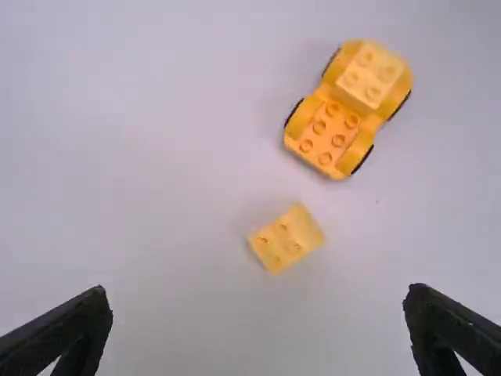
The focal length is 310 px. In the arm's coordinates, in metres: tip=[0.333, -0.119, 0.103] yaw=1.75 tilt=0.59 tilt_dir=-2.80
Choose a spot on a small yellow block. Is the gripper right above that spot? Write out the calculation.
Small yellow block: pixel (284, 242)
Spot straight below the gripper: (276, 262)
Offset right in the picture ~ 0.005 m
Offset up in the picture ~ 0.013 m
Picture right, in the arm's axes = (cos(yaw), sin(yaw)) = (cos(1.75), sin(1.75)) = (-0.178, 0.984)
Picture up, in the arm's axes = (-sin(yaw), cos(yaw)) = (-0.984, -0.178)
Move = offset right * picture right + offset up * picture up = 0.005 * (-0.178, 0.984) + 0.013 * (-0.984, -0.178) = (-0.014, 0.003) m
New position = tip + move = (0.333, -0.119) + (-0.014, 0.003) = (0.319, -0.116) m
Length of the move = sqrt((-0.014)**2 + 0.003**2) = 0.014 m
Lined up (within 0.02 m)? 0.014 < 0.02, so yes
